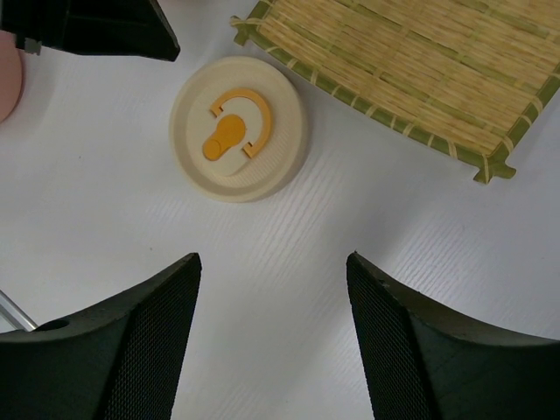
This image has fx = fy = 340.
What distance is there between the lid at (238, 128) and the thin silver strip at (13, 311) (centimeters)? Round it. That's roughly 33 centimeters.
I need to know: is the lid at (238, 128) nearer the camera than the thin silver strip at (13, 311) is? Yes
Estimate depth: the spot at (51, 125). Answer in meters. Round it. 0.34 meters.
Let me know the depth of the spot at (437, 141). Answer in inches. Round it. Its depth is about 9 inches.
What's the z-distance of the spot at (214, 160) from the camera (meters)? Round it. The depth is 0.28 meters.
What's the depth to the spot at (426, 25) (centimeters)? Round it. That's 24 centimeters.
